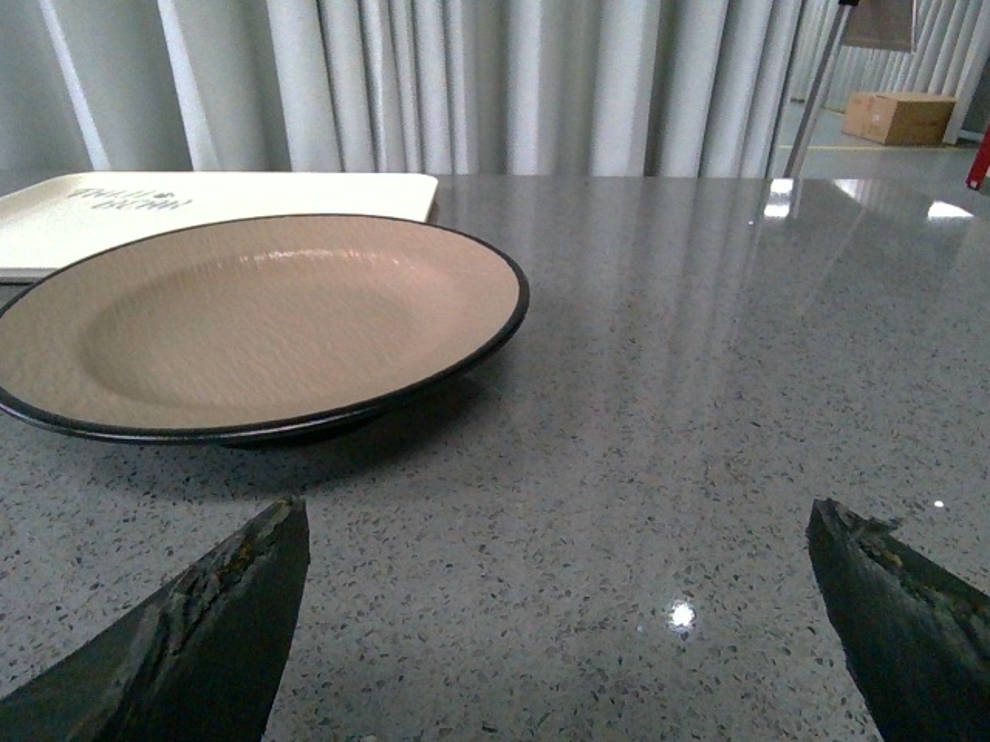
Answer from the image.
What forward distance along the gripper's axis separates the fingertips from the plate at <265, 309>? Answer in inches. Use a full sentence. To be level with the plate at <265, 309>, the gripper must still advance 8.7in.
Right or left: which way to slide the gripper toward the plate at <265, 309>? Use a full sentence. From the hand's current position, the plate at <265, 309> is to the left.
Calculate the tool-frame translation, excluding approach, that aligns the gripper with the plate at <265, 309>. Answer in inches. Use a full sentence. The in-plane displacement from the gripper axis to the plate at <265, 309> amounts to 5.1in left and 2.4in down.
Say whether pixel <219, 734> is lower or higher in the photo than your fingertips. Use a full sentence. In the photo, pixel <219, 734> appears lower than the fingertips.
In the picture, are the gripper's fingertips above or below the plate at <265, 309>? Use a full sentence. The gripper's fingertips appear below the plate at <265, 309> in the picture.
